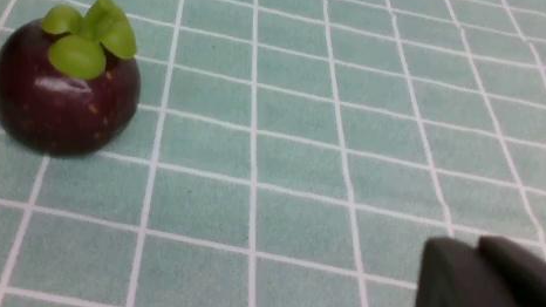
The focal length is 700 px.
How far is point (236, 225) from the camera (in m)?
0.316
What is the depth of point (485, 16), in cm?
51.4
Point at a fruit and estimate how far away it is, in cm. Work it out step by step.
Location: (66, 74)
Opposite edges: (48, 12), (82, 152)
Apparent span = sqrt((82 - 48)^2 + (152 - 12)^2) = 144 px
Actual span: about 6.2 cm
Distance from the camera = focal length * actual span / apparent span = 700 * 6.2 / 144 = 30.1 cm
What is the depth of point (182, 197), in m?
0.320
